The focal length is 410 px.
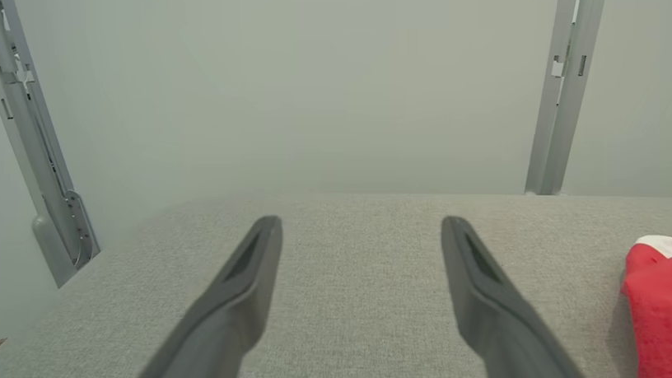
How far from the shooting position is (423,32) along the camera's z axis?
2.321 feet

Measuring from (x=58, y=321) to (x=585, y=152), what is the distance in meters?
0.857

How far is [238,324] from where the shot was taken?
7.8 cm

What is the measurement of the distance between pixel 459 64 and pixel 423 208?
37.5cm

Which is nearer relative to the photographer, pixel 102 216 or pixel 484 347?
pixel 484 347

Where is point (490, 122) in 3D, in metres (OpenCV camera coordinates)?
(0.292, -0.125, 0.759)

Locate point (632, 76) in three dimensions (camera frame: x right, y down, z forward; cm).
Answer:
(52.8, -20.1, 70.3)

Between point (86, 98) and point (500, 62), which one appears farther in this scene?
point (86, 98)

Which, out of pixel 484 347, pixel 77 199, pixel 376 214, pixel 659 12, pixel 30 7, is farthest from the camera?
pixel 77 199

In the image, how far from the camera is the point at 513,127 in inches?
29.92

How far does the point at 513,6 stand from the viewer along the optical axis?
2.232 feet

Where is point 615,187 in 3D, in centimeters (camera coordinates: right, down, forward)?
(55.9, -0.3, 78.7)

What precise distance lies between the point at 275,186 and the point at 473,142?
0.408 metres

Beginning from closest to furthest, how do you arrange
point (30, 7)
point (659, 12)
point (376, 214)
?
1. point (376, 214)
2. point (659, 12)
3. point (30, 7)

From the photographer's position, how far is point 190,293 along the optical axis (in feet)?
1.121

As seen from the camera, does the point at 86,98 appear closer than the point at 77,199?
Yes

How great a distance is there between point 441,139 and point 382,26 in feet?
0.769

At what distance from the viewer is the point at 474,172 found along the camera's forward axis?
80.1 centimetres

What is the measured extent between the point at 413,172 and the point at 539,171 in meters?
0.248

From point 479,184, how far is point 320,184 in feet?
1.060

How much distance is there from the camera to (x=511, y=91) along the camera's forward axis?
0.733 meters

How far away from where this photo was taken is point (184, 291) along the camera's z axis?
34.6cm

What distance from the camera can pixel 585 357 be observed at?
255 mm
